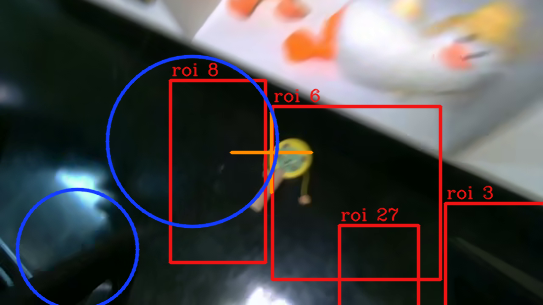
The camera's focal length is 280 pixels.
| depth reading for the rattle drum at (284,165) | 14.3 inches. |
